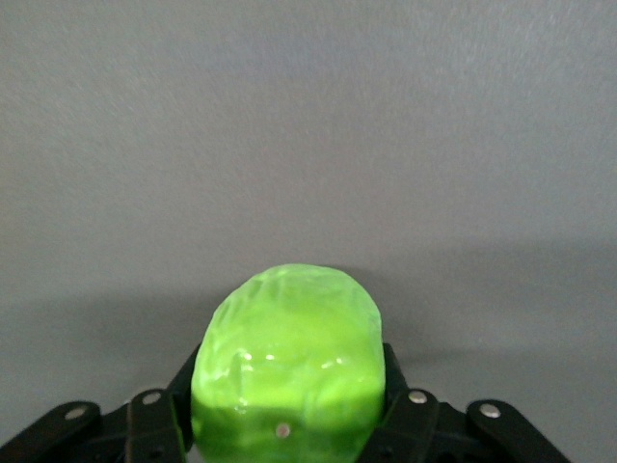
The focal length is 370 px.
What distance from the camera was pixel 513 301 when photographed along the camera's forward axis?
0.171 metres

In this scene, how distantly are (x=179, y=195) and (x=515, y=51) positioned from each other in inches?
6.18

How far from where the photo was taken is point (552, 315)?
172mm

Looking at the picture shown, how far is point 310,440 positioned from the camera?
0.361ft

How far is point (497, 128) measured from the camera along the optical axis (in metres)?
0.160

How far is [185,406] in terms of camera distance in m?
0.122

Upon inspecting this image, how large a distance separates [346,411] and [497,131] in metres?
0.129

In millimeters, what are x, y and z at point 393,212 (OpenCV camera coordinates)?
(37, -9, 166)

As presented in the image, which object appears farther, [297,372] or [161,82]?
[161,82]

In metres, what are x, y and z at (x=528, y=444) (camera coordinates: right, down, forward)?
(0.053, 0.052, 0.091)

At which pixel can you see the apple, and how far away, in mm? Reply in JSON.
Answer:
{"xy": [286, 372], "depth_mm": 113}

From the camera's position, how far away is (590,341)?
17.3cm

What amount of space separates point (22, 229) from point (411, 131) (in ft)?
0.599

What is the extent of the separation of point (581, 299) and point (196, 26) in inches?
8.28

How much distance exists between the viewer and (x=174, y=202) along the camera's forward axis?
168mm

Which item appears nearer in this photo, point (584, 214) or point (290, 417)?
point (290, 417)

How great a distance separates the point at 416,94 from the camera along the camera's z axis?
159 millimetres
